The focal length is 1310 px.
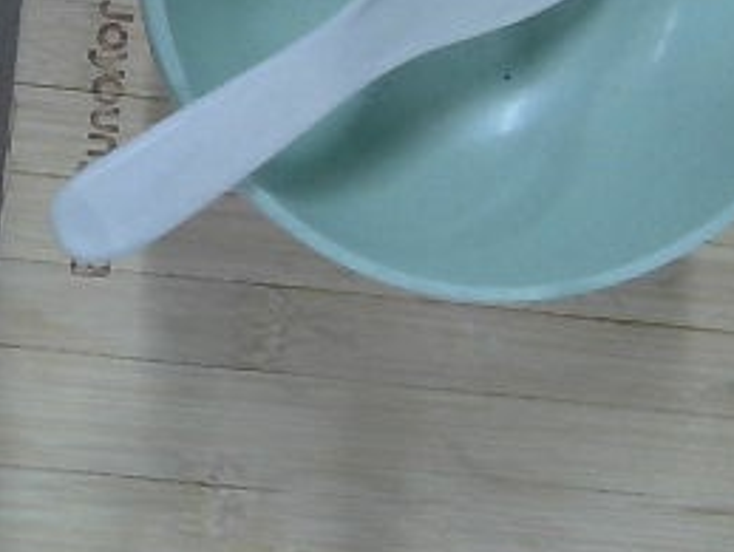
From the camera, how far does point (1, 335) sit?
1.080 feet

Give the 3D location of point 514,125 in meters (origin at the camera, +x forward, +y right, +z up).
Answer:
(0.286, 0.031, 0.032)

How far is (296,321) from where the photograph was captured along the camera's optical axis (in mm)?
339

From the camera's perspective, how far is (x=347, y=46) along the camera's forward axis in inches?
9.22

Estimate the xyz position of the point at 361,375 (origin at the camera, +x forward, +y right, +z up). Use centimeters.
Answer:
(34.3, -0.2, -2.6)

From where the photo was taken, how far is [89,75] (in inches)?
12.87

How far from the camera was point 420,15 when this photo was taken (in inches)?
9.80

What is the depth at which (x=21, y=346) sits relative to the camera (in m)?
0.330

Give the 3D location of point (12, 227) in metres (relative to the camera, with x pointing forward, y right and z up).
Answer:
(0.327, -0.090, 0.012)

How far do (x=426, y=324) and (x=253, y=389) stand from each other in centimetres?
4.8

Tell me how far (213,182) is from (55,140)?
0.397 feet

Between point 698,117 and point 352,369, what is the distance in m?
0.116

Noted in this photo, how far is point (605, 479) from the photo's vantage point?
354mm

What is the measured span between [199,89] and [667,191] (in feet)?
0.306

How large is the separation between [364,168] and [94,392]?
4.20 inches

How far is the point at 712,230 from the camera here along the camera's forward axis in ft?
0.818

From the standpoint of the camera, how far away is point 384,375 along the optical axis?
0.344m

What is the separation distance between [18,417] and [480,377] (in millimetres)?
120
